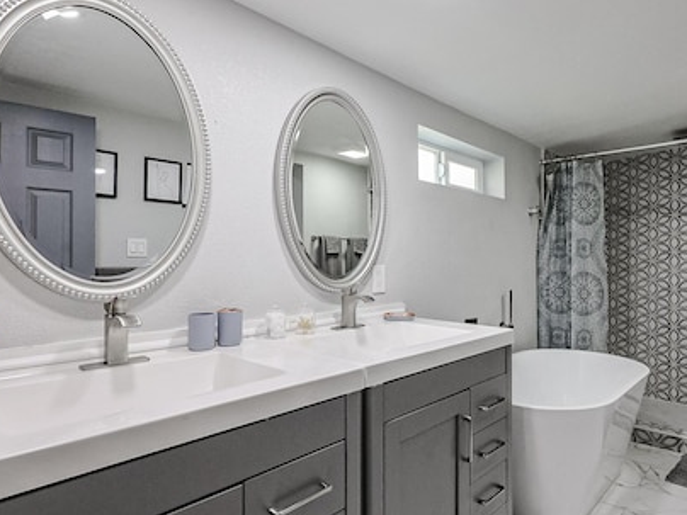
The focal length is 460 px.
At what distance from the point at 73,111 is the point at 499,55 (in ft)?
5.58

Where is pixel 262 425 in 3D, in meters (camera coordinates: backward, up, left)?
(-1.00, -0.36, 0.17)

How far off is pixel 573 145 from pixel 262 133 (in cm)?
282

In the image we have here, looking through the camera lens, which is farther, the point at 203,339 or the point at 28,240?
the point at 203,339

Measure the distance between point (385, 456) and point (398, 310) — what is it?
1.07 meters

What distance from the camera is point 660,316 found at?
3.56m

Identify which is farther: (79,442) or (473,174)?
(473,174)

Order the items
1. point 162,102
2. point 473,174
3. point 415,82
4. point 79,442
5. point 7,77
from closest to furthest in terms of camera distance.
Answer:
point 79,442 < point 7,77 < point 162,102 < point 415,82 < point 473,174

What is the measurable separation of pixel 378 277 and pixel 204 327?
918mm

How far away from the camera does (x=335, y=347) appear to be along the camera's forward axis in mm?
1565

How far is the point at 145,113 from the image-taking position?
150cm

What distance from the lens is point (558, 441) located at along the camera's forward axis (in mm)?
2019

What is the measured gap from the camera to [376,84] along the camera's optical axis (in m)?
2.26

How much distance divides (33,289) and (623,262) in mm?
4117

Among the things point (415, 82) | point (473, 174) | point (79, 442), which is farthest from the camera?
point (473, 174)

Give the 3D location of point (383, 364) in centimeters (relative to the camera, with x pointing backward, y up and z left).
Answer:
(-125, -29, -12)

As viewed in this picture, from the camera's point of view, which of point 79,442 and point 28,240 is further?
point 28,240

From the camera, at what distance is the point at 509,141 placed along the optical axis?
3.24 metres

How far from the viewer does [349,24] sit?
183 centimetres

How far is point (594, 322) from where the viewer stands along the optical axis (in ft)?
10.6

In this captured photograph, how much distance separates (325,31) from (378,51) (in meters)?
0.28

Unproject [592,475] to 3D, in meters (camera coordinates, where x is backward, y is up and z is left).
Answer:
(-2.04, -1.02, -1.18)

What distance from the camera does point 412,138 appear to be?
7.98 feet
